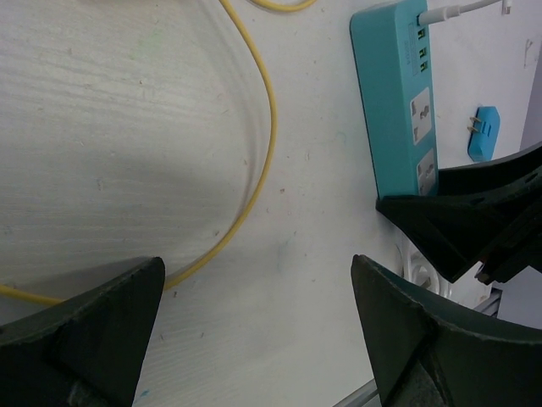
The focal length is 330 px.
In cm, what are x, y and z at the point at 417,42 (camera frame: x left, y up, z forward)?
(-9.5, 11.0, 22.0)

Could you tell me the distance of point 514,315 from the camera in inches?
26.51

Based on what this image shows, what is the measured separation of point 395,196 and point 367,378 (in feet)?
0.61

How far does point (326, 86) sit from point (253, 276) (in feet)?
0.42

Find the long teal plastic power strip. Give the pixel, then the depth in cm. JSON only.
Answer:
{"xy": [405, 102], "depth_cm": 22.1}

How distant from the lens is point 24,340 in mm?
66

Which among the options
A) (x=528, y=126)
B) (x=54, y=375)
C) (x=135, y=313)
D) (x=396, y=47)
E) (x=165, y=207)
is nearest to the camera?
(x=54, y=375)

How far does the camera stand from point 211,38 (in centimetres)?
15.1

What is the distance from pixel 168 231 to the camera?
0.15 meters

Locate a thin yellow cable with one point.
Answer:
(273, 127)

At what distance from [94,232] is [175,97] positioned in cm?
6.6

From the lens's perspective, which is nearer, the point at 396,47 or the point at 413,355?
the point at 413,355

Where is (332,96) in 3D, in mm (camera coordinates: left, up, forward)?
(-37, 72, 217)

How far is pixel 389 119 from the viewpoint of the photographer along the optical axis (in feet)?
0.76

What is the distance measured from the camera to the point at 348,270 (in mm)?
266

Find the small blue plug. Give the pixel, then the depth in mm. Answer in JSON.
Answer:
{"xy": [483, 133], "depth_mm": 403}

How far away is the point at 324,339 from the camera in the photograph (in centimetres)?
25.9

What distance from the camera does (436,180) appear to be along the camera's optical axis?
11.11 inches

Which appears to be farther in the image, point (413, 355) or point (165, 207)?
point (165, 207)
